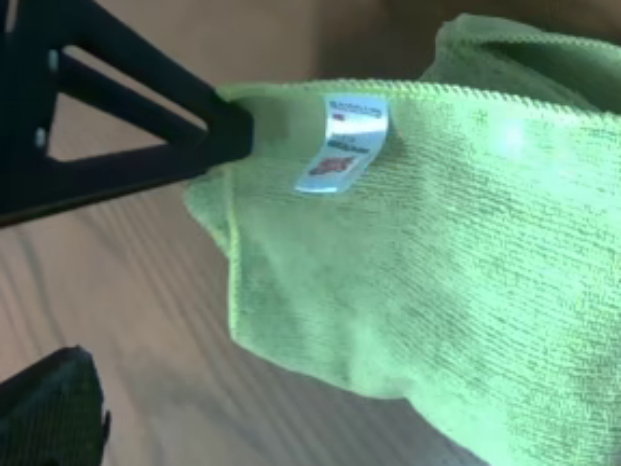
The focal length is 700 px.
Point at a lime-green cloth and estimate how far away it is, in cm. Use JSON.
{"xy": [473, 288], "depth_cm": 21.0}
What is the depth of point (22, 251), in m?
0.440
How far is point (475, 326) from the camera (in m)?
0.210
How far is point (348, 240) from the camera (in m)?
0.232
